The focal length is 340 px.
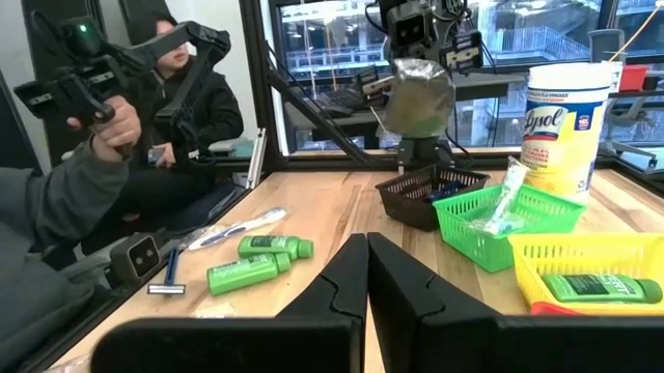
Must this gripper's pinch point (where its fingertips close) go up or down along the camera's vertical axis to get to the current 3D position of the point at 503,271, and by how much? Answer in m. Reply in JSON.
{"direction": "down", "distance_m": 0.082}

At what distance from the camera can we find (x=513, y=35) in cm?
314.3

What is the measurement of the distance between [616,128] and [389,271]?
4112 mm

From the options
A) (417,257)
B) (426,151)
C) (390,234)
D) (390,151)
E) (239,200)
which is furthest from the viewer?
(390,151)

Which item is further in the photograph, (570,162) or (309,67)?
(309,67)

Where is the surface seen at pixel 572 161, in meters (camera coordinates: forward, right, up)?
(0.524, 0.367, 0.041)

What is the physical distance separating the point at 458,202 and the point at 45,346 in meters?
0.679

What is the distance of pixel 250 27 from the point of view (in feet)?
2.370

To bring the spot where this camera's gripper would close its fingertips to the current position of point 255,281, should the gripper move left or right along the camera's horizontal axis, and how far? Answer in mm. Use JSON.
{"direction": "left", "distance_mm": 110}

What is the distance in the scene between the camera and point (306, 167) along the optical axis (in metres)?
0.830

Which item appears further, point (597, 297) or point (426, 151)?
point (426, 151)

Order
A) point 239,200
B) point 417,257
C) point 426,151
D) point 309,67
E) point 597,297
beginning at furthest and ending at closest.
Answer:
point 309,67
point 426,151
point 239,200
point 417,257
point 597,297

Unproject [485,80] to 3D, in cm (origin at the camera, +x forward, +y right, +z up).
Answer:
(117.2, 51.3, 37.5)

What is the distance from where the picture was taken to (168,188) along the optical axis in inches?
48.33

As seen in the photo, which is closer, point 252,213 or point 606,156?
point 252,213

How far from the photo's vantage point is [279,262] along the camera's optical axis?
1.391 feet

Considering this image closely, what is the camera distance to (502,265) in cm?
39.3

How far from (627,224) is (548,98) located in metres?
0.214

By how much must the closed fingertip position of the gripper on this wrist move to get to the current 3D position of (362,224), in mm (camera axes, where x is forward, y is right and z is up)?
(432, 28, -41)

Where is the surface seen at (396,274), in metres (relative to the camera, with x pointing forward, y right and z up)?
(0.075, 0.013, -0.019)

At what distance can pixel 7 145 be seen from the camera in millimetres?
1718

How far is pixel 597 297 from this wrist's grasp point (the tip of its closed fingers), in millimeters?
320

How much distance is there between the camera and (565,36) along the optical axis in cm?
306.7

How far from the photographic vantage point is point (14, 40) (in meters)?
2.435

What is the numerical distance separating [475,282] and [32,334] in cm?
65.2

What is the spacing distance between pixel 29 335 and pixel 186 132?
0.524 metres

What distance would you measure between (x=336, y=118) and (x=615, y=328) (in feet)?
3.633
